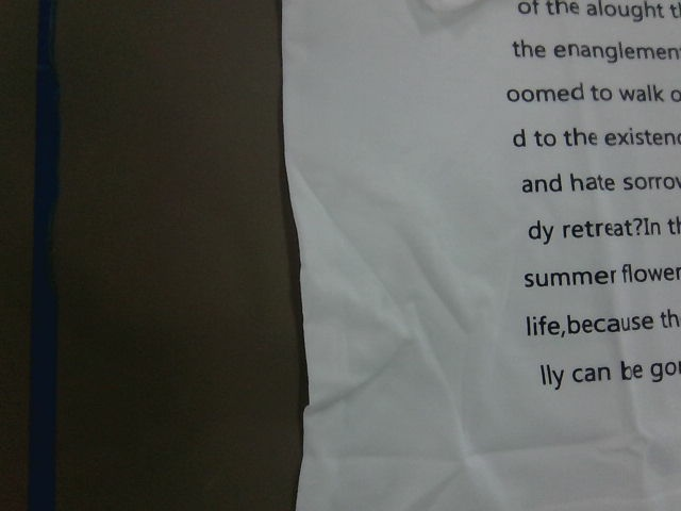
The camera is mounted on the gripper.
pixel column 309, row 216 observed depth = 22.1 cm
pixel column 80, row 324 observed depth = 20.6 cm
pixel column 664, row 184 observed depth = 24.2 cm
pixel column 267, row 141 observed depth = 22.3 cm
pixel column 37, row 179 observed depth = 20.8 cm
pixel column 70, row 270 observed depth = 20.7 cm
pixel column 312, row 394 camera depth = 21.5 cm
